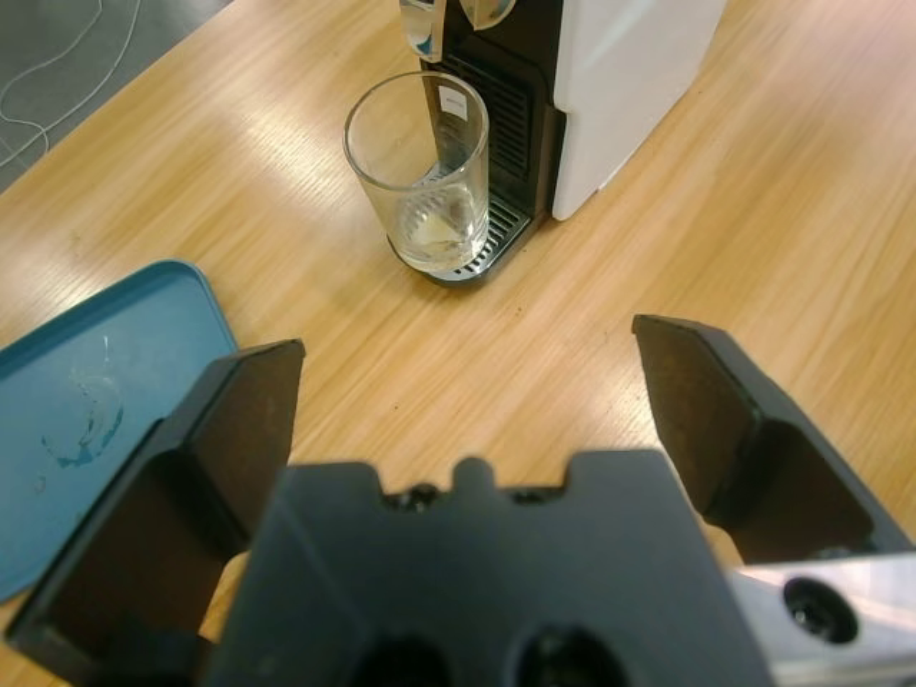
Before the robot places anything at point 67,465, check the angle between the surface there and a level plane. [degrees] 0°.
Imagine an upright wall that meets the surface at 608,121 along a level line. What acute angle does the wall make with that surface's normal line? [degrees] 90°.
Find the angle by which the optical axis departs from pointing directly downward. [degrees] 21°.
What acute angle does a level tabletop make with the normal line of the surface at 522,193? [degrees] 0°.
